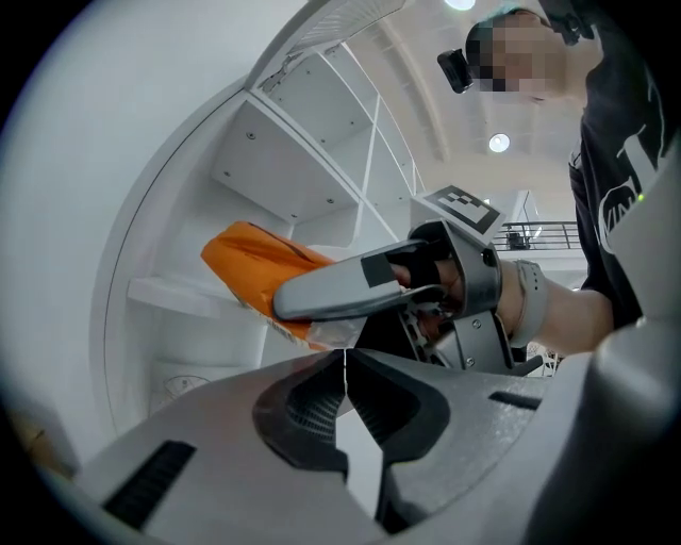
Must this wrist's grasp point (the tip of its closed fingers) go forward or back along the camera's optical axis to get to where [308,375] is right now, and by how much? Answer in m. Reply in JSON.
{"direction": "back", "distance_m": 0.054}

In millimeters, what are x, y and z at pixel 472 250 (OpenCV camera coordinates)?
(97, -15, 99)

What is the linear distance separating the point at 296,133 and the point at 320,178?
8.5 cm

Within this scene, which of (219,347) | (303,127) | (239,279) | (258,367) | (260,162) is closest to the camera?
(239,279)

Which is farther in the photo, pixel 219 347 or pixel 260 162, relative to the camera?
pixel 219 347

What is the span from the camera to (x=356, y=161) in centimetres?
36.7

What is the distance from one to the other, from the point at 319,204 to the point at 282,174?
102mm

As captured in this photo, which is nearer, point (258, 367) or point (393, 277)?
point (393, 277)

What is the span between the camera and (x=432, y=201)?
0.391ft

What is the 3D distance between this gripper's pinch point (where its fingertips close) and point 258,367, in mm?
388

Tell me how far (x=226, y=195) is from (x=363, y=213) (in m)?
0.328

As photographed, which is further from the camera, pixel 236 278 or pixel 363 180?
pixel 363 180

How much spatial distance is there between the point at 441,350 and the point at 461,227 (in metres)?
0.093

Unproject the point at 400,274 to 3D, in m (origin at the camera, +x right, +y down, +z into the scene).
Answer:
(0.046, 0.003, 0.120)

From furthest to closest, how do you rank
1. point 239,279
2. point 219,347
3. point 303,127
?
point 303,127, point 219,347, point 239,279

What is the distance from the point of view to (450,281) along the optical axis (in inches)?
4.39

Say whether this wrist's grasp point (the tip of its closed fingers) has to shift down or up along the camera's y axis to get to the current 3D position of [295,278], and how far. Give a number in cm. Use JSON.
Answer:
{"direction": "up", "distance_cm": 4.8}

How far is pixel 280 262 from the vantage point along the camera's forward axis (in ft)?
0.441

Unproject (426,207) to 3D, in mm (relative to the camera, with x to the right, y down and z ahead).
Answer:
(69, -52, 118)

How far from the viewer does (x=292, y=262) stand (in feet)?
0.440

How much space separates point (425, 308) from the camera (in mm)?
121

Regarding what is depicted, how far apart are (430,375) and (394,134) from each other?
3.112 feet

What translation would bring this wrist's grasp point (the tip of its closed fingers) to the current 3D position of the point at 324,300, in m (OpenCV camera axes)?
(-0.020, -0.033, -0.005)

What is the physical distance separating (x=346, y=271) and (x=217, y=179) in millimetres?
381

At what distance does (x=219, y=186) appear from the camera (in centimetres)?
29.1

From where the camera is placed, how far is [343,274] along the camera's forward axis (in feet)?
0.356

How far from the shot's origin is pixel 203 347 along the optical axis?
0.267 meters
